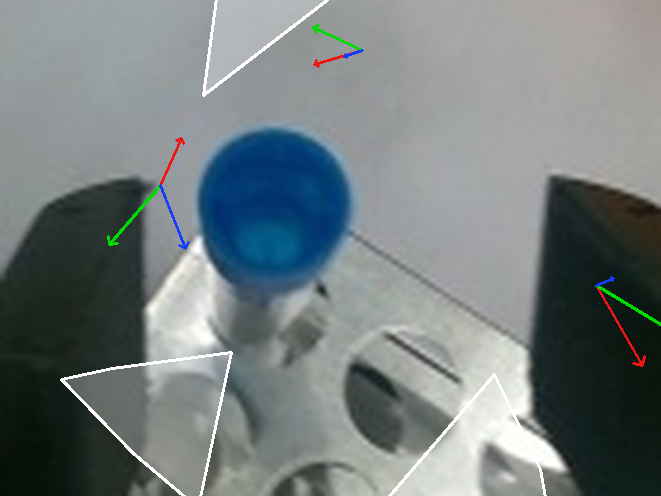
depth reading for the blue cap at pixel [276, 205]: 10.8 centimeters
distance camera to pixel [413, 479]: 15.2 centimeters
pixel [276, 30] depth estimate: 25.1 centimeters
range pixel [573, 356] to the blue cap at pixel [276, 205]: 3.3 centimeters
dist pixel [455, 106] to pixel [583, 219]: 16.3 centimeters
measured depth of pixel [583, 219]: 9.6 centimeters
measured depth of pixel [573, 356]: 9.8 centimeters
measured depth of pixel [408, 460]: 15.3 centimeters
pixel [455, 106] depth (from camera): 25.6 centimeters
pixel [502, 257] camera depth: 24.7 centimeters
